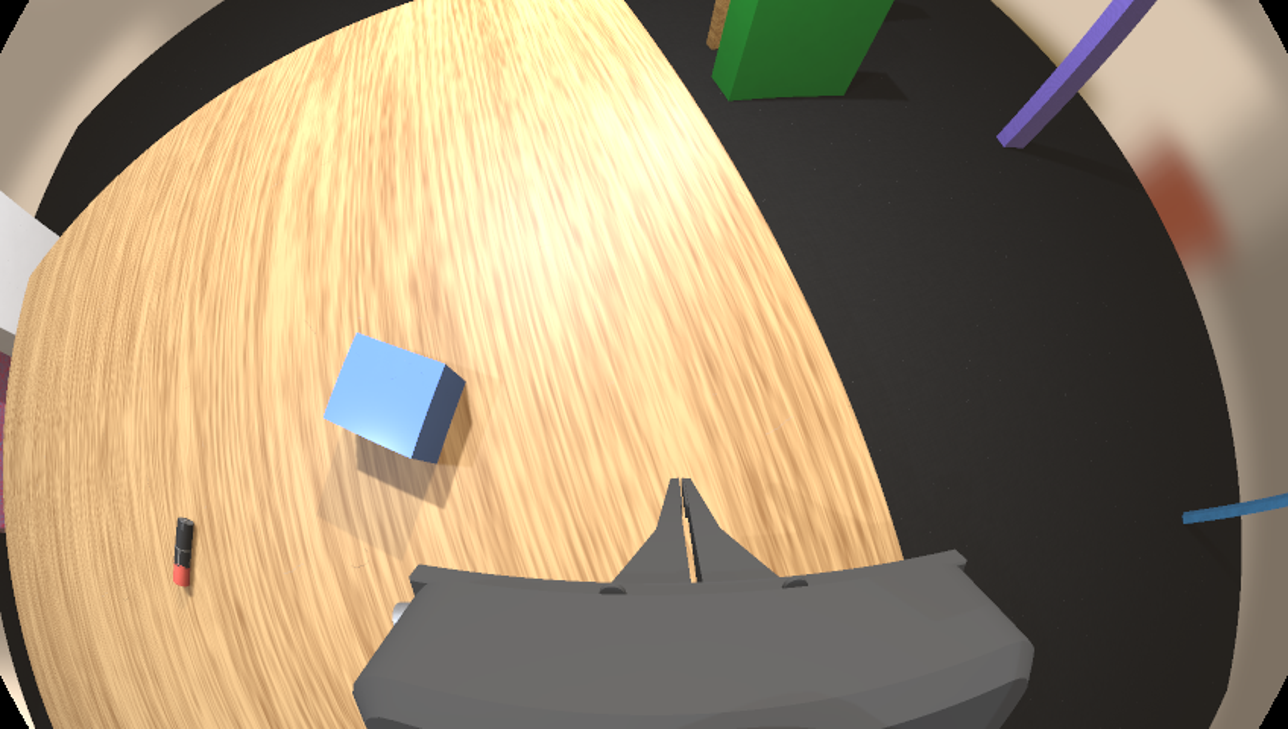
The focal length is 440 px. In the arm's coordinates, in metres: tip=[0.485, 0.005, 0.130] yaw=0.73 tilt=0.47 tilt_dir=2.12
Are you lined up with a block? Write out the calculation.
Block: pixel (395, 398)
Going straight down, the gripper lands at: (656, 487)
Offset right in the picture ≈ -0.132 m
Offset up in the picture ≈ 0.036 m
Picture right, in the arm's axes = (cos(yaw), sin(yaw)) = (cos(0.73), sin(0.73)) = (0.745, 0.667)
Picture up, in the arm's axes = (-sin(yaw), cos(yaw)) = (-0.667, 0.745)
Move = offset right · picture right + offset up · picture up = -0.132 · (0.745, 0.667) + 0.036 · (-0.667, 0.745) = (-0.122, -0.061) m
Target = tip + move = (0.485, 0.005) + (-0.122, -0.061) = (0.363, -0.056) m
Length of the move = √((-0.122)² + (-0.061)²) = 0.136 m
Lined up (within 0.02 m)? 0.136 ≥ 0.02, so no
